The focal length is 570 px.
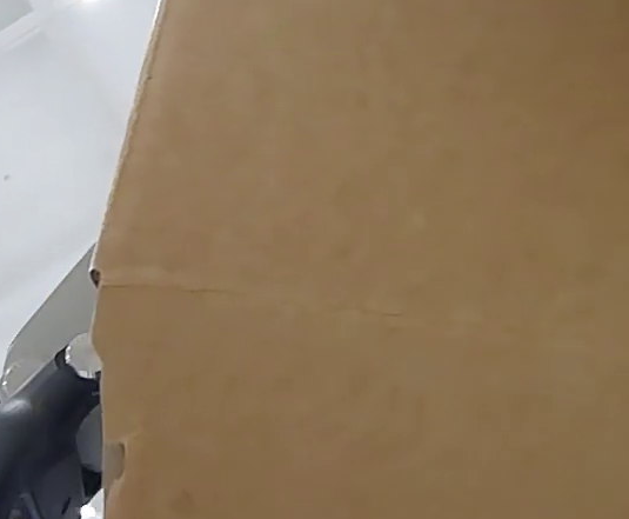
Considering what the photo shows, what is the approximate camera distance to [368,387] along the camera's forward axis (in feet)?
0.186

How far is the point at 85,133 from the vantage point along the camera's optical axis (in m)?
3.896

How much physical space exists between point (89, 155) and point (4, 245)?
38.95 inches

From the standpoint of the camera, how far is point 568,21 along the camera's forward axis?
8.2 cm

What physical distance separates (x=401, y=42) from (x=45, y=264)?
469.4cm

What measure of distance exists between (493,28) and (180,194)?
0.049 meters

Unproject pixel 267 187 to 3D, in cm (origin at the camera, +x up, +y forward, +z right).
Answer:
(0.7, 6.1, -0.6)

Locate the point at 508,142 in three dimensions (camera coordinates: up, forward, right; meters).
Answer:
(0.013, 0.070, 0.021)

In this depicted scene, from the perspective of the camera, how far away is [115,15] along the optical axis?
3.608 m

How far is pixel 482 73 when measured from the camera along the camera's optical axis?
75 mm

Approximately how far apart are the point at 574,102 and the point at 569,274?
2.4 cm

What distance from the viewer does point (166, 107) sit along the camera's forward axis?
62 mm

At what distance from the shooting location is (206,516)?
0.169 feet

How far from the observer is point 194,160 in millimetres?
60

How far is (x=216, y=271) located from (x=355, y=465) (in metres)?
0.022

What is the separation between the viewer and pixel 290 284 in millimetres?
58

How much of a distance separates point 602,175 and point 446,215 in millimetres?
20

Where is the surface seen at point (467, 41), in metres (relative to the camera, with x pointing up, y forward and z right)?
(0.028, 0.077, 0.019)
